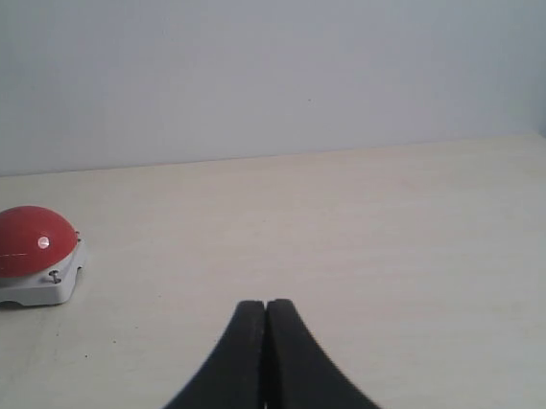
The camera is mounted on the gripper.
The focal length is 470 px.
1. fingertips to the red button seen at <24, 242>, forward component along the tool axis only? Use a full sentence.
The red button seen at <24, 242> lies ahead of the gripper tips, along the gripper axis, by 28.1 centimeters.
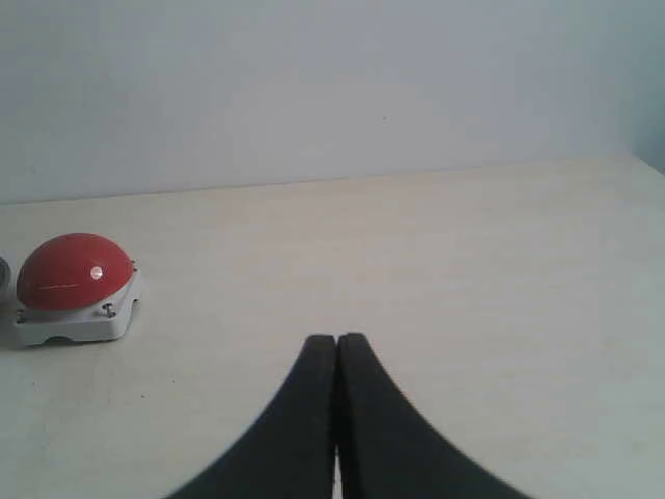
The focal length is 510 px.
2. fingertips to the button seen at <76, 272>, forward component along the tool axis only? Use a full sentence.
The button seen at <76, 272> lies ahead of the gripper tips, along the gripper axis, by 28.1 centimeters.
